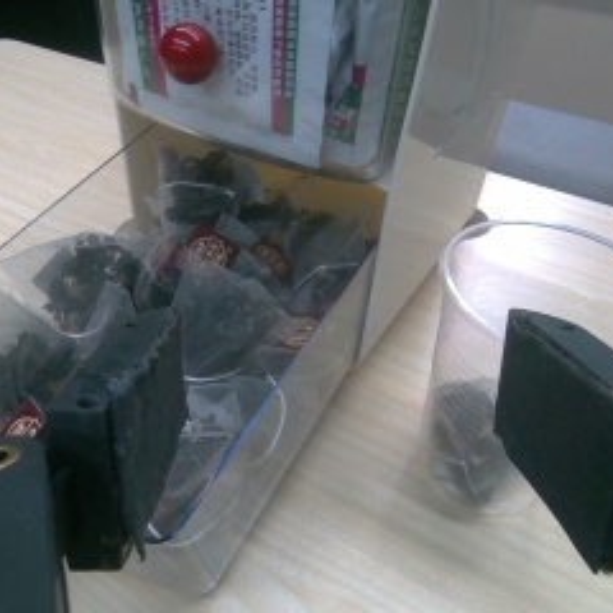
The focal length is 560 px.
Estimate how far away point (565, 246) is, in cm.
18.6
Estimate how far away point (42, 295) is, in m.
0.217
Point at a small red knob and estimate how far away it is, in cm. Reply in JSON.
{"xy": [187, 44], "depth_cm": 16.1}
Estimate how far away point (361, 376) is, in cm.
25.5
